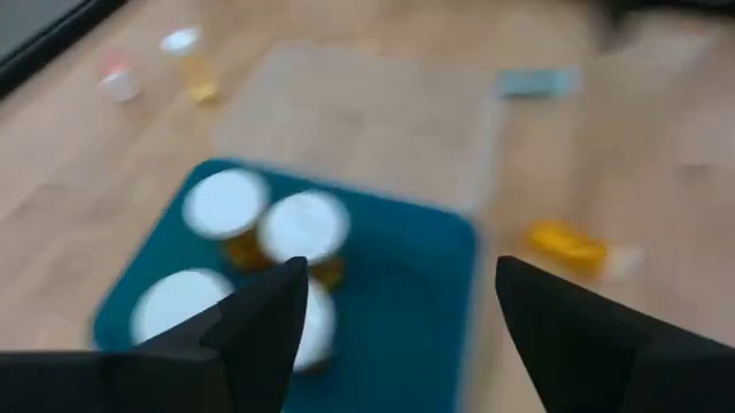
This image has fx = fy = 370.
How much space is there between your fingertips and the teal bin seen at (415,286) (centimetres)? Format: JSON
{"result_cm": 15.9}
